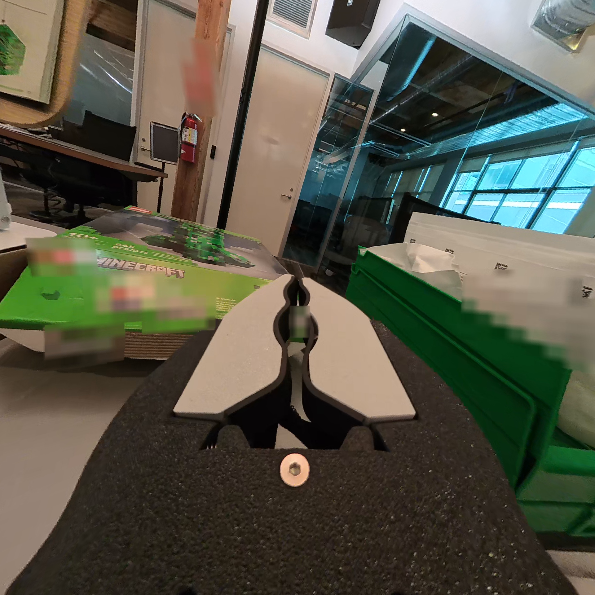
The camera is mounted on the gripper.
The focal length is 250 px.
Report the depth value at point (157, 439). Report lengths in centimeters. approx. 5.8 centimeters
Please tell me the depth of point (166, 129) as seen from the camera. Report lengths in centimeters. approx. 235.3 centimeters
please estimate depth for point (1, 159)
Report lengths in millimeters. approx. 1705 millimeters
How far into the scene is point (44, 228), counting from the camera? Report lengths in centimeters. approx. 40.9 centimeters
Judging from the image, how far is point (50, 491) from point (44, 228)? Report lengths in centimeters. approx. 46.2 centimeters
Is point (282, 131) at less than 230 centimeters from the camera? no
